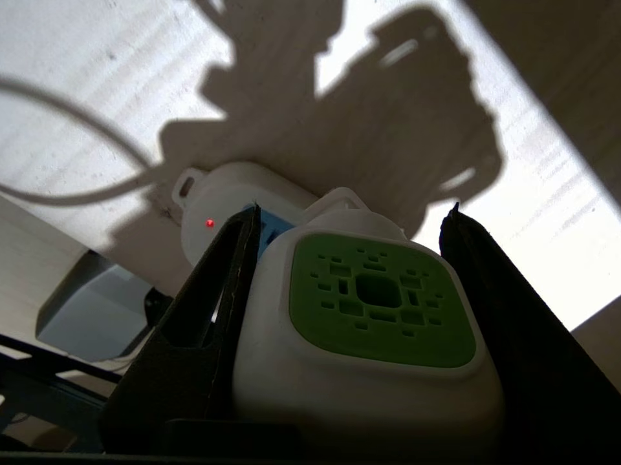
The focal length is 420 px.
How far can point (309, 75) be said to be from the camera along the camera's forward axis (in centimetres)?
17.3

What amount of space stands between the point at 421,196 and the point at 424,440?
0.15 meters

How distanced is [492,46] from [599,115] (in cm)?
6.6

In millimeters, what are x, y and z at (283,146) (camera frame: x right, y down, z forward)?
(-12, -38, 187)

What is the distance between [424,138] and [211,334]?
0.465ft

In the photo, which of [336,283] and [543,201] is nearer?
[336,283]

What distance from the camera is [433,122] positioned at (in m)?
0.19

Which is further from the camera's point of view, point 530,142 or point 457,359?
point 530,142

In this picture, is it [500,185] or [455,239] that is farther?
[500,185]

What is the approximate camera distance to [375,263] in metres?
0.09

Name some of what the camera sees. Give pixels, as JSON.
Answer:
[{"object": "red light", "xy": [210, 223]}]

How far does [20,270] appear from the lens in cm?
96.8

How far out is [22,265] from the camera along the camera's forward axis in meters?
0.96

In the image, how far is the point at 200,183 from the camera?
186 mm

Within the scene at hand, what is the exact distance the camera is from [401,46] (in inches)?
6.79

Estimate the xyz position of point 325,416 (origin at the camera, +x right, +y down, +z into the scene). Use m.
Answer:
(0.003, 0.031, 0.069)

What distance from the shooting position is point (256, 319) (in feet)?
0.27

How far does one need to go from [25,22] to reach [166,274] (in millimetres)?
125
